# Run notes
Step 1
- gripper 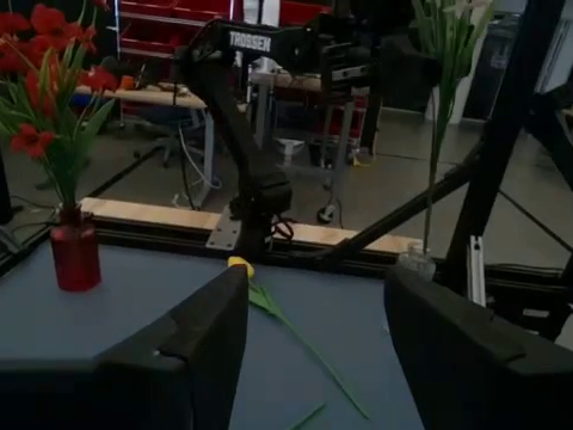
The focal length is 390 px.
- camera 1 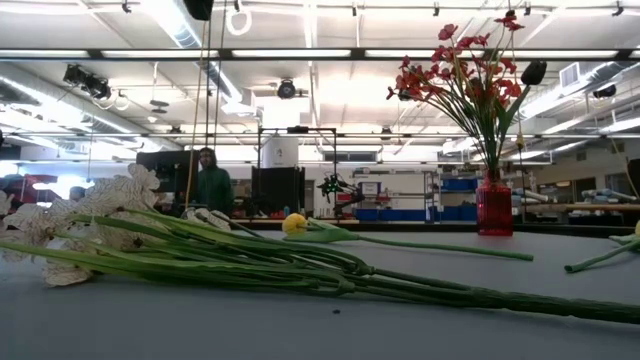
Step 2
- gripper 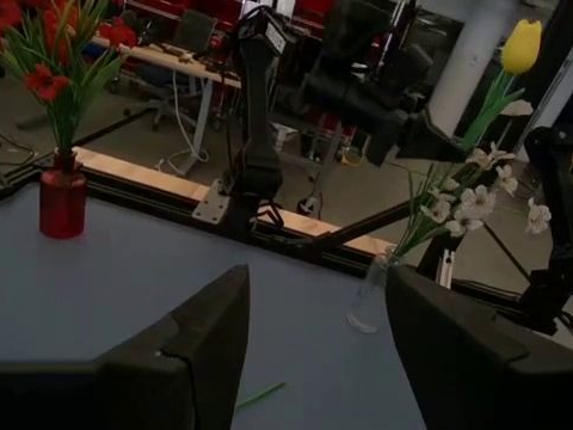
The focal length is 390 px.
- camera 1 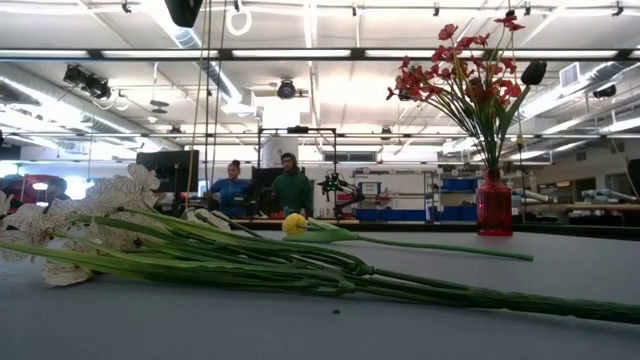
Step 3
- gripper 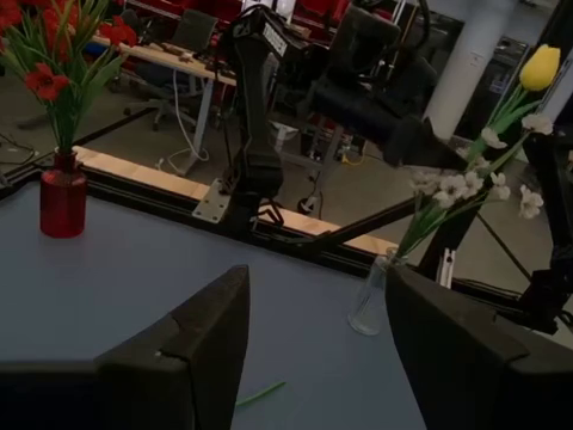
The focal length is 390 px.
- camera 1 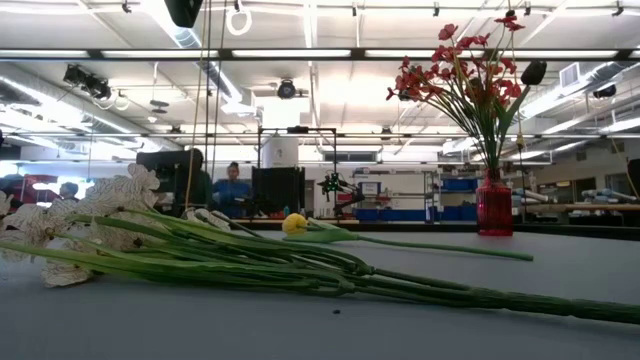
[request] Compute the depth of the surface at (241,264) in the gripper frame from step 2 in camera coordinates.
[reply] approx. 25.4 in
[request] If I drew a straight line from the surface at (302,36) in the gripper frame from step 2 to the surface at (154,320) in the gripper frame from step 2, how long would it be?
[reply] approx. 15.8 in
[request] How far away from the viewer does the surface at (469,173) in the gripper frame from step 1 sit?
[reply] approx. 23.9 in
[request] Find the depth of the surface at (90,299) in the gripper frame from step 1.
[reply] approx. 21.7 in
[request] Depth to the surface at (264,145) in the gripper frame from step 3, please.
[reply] approx. 25.8 in
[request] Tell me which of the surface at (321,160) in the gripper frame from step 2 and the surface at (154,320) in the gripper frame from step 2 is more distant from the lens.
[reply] the surface at (321,160) in the gripper frame from step 2
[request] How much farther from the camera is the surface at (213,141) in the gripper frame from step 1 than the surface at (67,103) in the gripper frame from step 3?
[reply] 101.6 in
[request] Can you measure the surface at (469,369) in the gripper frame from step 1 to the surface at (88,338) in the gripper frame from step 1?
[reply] approx. 20.5 in
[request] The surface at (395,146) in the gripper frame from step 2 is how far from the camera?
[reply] approx. 17.4 in
